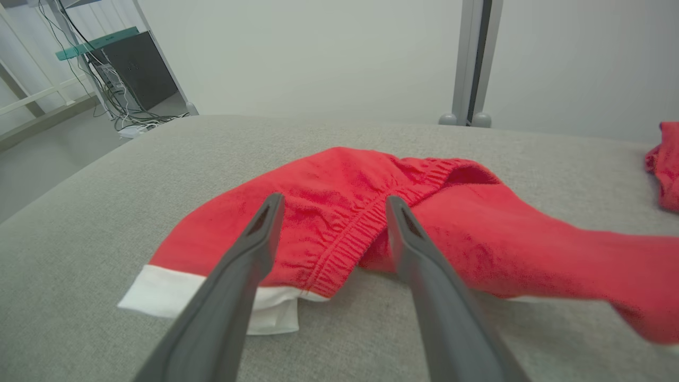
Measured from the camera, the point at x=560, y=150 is 26.0 cm away.
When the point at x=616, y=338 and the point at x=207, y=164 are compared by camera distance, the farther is the point at x=207, y=164.
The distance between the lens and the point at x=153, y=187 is 32.4 cm.
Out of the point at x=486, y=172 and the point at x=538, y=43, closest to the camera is the point at x=486, y=172.
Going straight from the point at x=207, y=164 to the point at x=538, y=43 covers 59.4 cm.
